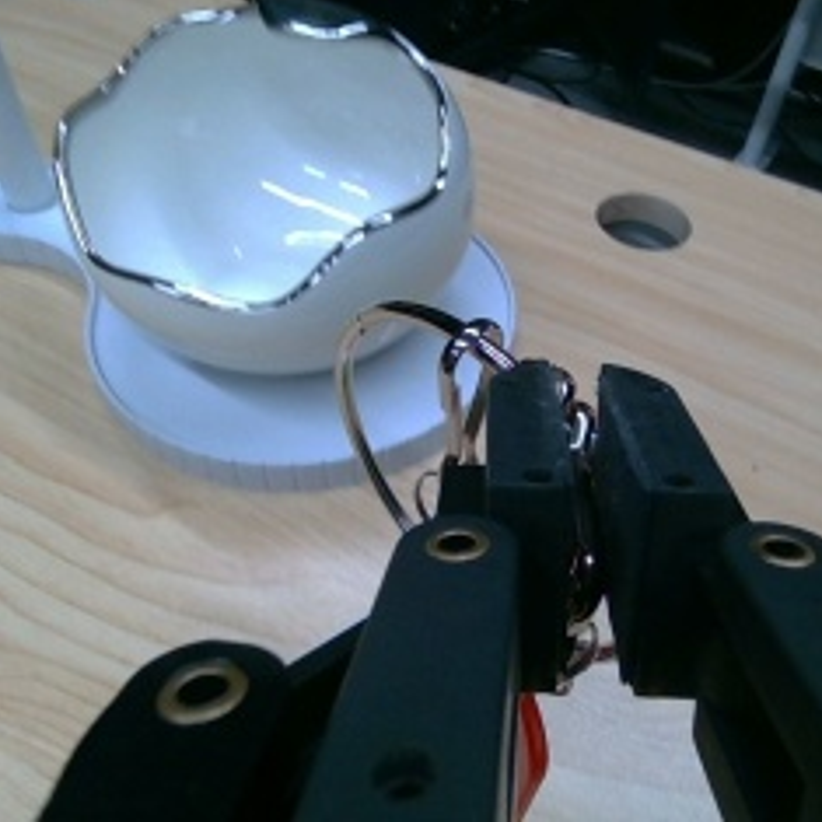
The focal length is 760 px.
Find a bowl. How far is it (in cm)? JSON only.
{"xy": [264, 173], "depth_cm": 30.3}
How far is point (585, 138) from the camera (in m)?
0.44
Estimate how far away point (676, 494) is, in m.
0.08
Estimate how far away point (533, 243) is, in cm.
37.1
